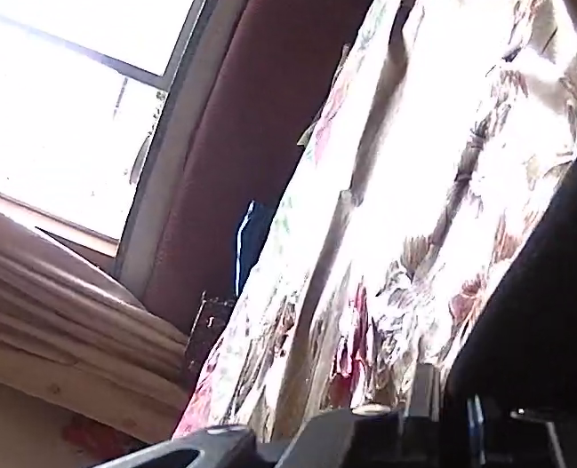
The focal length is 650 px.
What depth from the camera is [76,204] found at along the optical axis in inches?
102.53

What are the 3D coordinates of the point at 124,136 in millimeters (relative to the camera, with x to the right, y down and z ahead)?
(-640, -365, 2503)

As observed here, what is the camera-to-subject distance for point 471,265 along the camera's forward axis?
329 millimetres

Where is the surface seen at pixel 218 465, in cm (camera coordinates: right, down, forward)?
(-1.0, 2.8, 7.9)

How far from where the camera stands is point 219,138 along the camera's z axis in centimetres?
219.2

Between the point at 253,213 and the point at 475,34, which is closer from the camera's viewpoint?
the point at 475,34

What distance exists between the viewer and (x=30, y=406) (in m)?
2.683

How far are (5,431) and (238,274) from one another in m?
1.352

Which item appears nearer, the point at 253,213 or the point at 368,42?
the point at 368,42

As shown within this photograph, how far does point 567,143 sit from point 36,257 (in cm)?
238.8

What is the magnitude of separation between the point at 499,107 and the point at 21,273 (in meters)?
2.336

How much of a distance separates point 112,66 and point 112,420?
1321 millimetres

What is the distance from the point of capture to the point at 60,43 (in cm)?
236.2

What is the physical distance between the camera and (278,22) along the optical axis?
6.626 ft

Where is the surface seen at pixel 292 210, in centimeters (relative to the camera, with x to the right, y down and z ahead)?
(0.5, -3.6, 106.1)

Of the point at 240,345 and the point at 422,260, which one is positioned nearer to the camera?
the point at 422,260

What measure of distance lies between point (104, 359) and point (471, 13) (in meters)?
2.214

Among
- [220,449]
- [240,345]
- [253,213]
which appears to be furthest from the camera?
[253,213]

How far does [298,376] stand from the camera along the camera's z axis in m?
0.613

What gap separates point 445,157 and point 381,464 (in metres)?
0.350

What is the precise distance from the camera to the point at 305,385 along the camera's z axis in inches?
23.04

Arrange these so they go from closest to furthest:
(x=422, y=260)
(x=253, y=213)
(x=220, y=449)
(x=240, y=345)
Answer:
1. (x=220, y=449)
2. (x=422, y=260)
3. (x=240, y=345)
4. (x=253, y=213)

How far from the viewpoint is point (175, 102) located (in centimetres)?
228.7
